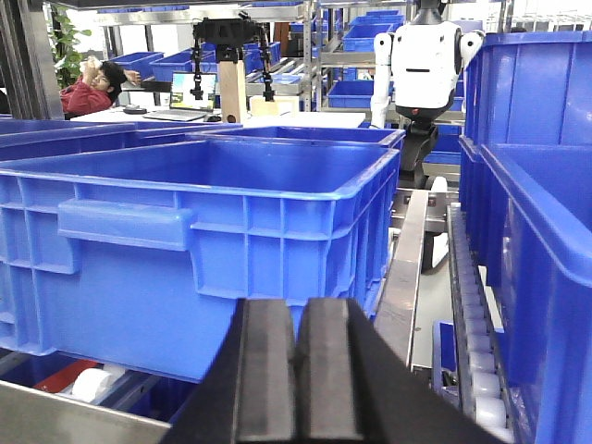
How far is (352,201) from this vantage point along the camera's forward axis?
0.32 metres

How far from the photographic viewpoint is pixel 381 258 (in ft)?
1.83

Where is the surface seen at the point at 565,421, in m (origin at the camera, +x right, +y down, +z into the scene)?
(0.148, 0.118, 0.251)

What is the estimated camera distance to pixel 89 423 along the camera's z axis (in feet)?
1.01

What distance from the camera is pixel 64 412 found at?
0.32 m

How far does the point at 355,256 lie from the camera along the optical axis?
0.36 metres

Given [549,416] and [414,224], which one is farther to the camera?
[414,224]

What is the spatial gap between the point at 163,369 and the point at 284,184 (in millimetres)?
394

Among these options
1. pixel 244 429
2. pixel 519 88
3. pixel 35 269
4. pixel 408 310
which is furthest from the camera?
pixel 519 88

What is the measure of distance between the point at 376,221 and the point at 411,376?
39.4cm

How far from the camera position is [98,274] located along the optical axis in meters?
0.36

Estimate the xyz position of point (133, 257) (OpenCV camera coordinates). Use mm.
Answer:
(-122, 38, 343)

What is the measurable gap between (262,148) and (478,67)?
37.1 cm

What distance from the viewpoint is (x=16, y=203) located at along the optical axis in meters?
0.35

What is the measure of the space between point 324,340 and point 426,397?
26mm

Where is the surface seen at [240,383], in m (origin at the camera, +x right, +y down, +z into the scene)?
(-0.010, 0.032, 0.083)

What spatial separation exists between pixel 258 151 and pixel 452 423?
0.65 meters

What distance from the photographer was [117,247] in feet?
1.13

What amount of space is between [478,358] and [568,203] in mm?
292

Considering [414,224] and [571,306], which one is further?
[414,224]

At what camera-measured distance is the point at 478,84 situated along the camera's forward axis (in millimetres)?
738

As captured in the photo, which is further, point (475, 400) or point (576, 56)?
point (576, 56)

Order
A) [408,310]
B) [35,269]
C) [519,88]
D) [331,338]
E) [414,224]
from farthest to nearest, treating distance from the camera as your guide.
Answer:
[414,224] → [519,88] → [408,310] → [35,269] → [331,338]
